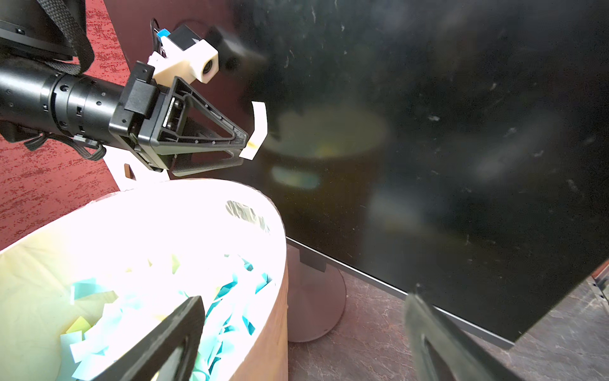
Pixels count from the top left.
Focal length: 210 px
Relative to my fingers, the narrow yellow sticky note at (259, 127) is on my left.
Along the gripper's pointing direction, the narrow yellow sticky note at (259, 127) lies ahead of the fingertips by 21.4 centimeters.
